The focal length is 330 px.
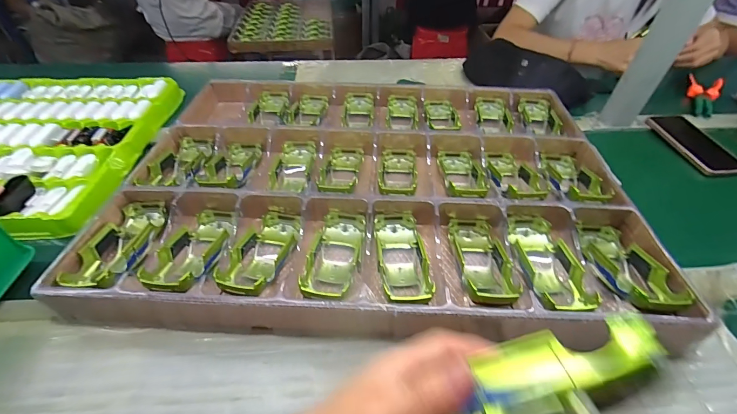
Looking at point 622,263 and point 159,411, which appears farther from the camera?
point 622,263

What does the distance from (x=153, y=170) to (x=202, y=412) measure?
1.098 ft

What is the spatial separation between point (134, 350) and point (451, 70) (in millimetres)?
784

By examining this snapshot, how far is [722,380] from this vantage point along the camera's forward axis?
0.309 m

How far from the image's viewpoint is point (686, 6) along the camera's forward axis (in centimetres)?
48.4

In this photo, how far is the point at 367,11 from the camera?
6.577 feet

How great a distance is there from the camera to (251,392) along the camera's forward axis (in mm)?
310

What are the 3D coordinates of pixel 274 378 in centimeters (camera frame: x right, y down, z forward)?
(-8.9, 16.2, 31.6)

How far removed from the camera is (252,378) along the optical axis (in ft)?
1.047

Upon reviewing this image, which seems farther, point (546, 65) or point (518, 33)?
point (518, 33)

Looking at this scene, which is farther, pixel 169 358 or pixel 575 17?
pixel 575 17

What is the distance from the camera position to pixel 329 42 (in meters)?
1.528

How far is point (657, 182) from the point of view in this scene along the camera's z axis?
610 mm

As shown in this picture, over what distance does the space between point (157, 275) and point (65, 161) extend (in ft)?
1.102

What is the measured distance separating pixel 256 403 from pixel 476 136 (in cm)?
44.0

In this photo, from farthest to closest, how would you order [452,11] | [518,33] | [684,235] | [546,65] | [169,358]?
[452,11] → [518,33] → [546,65] → [684,235] → [169,358]

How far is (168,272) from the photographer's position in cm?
36.8

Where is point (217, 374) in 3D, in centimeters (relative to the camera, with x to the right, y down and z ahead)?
(-14.5, 16.2, 32.2)

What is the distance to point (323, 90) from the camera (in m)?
0.639

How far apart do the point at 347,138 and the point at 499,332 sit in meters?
0.348

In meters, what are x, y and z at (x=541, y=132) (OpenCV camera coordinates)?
(0.308, -0.133, 0.593)

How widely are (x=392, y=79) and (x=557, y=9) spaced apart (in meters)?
0.519

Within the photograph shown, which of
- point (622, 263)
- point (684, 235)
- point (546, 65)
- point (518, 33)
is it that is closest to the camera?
point (622, 263)
